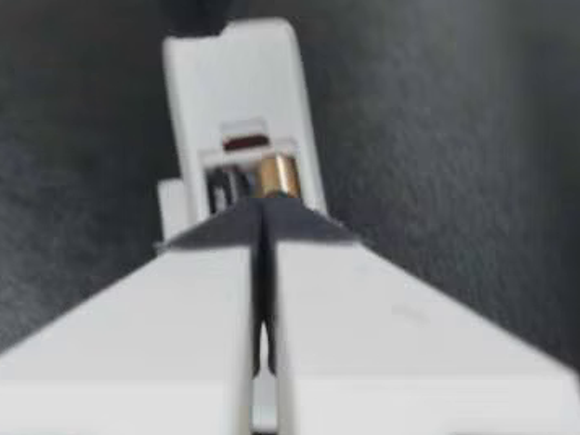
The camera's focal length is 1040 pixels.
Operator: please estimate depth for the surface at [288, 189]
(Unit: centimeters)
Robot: 33.8 centimeters.
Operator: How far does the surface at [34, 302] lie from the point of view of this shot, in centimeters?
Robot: 34.8 centimeters.
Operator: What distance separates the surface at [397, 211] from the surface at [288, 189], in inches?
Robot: 1.8 inches.
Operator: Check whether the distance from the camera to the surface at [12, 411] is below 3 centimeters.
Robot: No.
